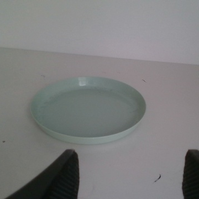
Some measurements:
Relative to the gripper, the green bowl at (88, 110) is on the left.
Ignoring sideways offset, the green bowl at (88, 110) is ahead of the fingertips along the approach axis by 28.3 cm.
